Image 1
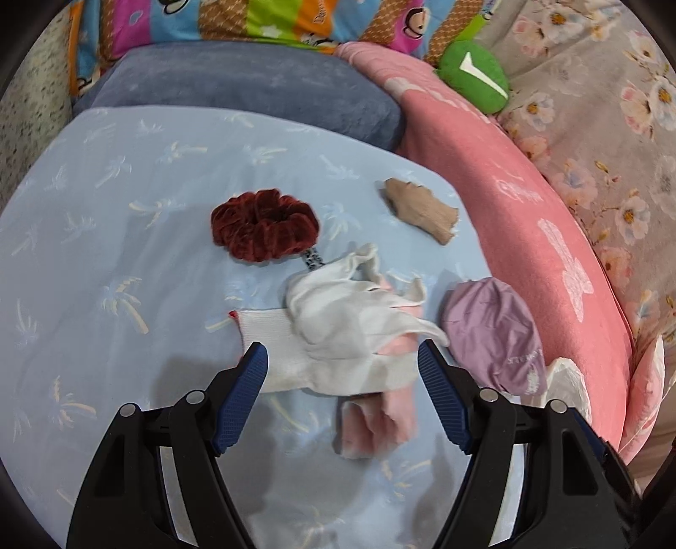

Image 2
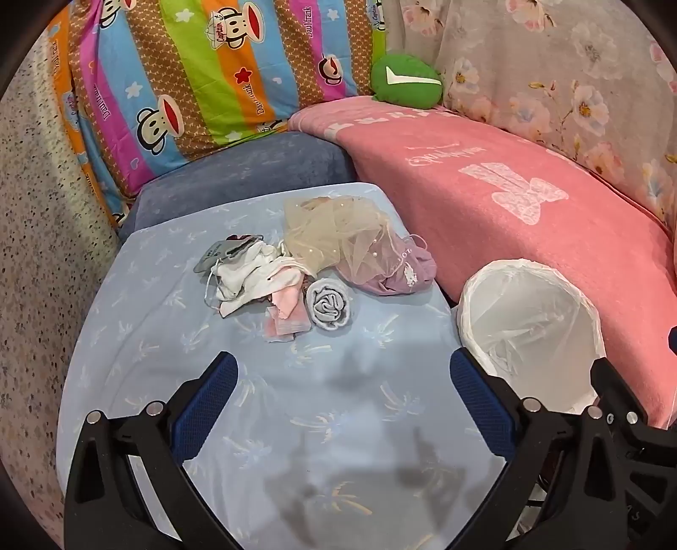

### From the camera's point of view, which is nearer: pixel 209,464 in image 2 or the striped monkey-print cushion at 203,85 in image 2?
Pixel 209,464 in image 2.

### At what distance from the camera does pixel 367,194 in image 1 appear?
28.5 centimetres.

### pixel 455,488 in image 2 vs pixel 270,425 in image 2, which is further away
Pixel 270,425 in image 2.

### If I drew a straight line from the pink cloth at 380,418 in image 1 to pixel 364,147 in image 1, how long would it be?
33.6 centimetres.

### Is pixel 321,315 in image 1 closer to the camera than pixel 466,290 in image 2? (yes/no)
Yes.

